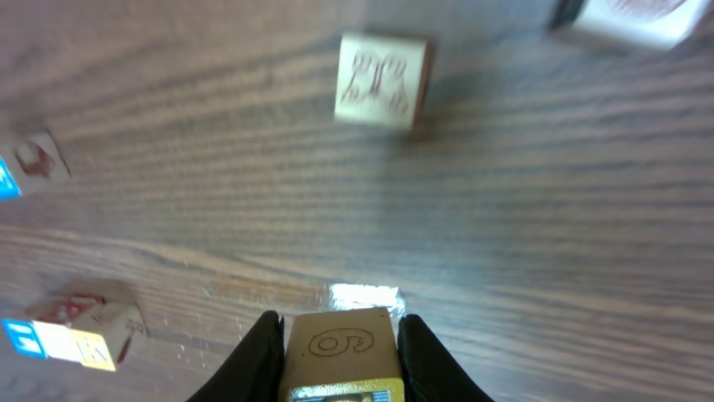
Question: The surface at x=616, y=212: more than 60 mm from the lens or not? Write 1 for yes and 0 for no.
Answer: 1

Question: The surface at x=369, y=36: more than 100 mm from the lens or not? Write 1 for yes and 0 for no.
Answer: 1

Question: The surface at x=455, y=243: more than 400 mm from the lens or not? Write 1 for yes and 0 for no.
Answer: 0

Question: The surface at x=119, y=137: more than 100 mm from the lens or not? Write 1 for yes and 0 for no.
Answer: 1

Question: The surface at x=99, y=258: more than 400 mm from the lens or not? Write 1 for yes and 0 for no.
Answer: 0

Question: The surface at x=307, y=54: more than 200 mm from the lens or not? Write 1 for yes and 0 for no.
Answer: 0

